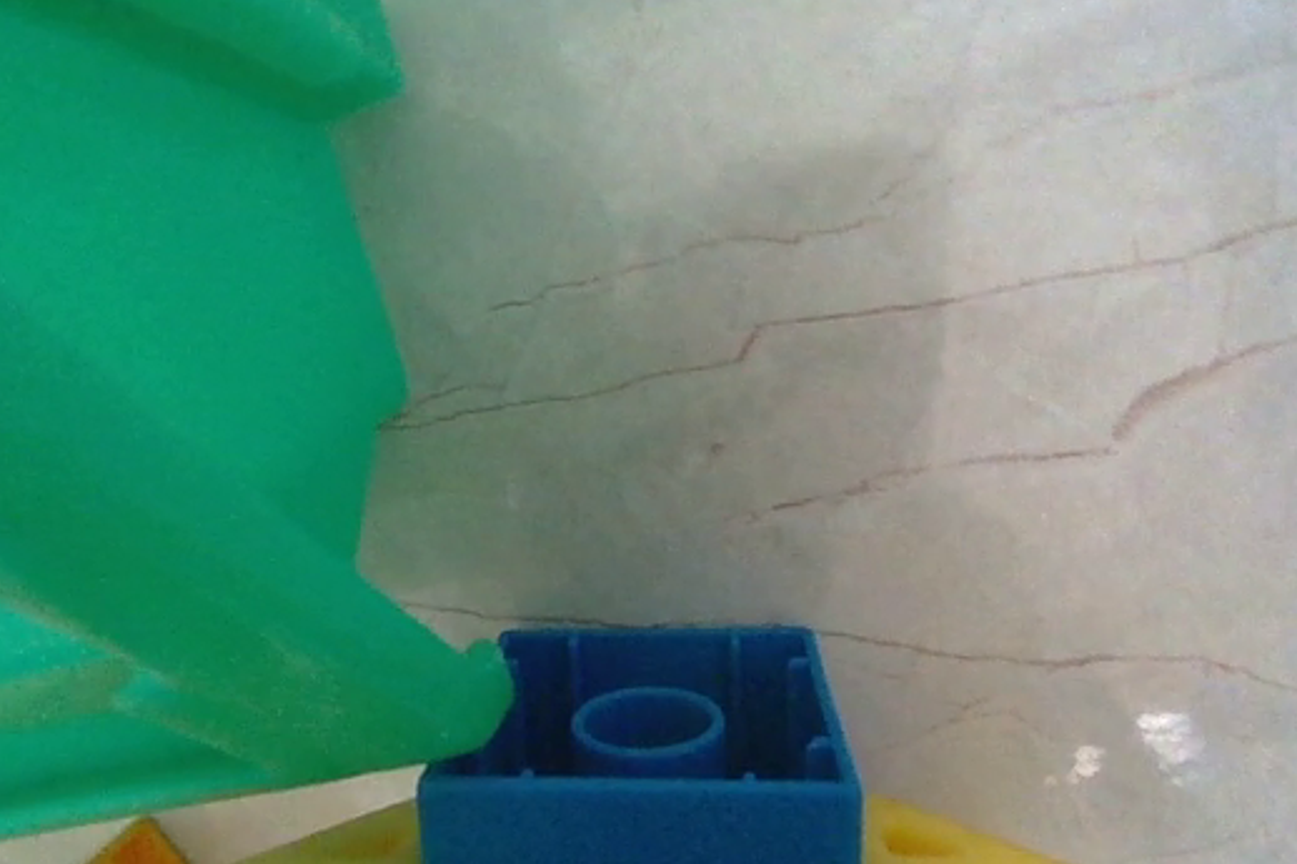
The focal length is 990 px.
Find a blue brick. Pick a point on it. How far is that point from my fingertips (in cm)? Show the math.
Where the fingertips would meet: pixel (645, 847), depth ≈ 9.3 cm
Blue brick: pixel (644, 855), depth ≈ 6.9 cm
Ahead = object depth - fingertip depth = 6.9 - 9.3 = -2.4 cm
Right of the fingertips ≈ 0.0 cm
Down from the fingertips ≈ -0.9 cm
Total distance = sqrt(ahead^2 + right^2 + down^2) = sqrt((-2.4)^2 + 0.0^2 + (-0.9)^2) = 2.6 cm
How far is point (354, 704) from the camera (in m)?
0.060
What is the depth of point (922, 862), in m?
0.074
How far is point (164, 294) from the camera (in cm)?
6.1
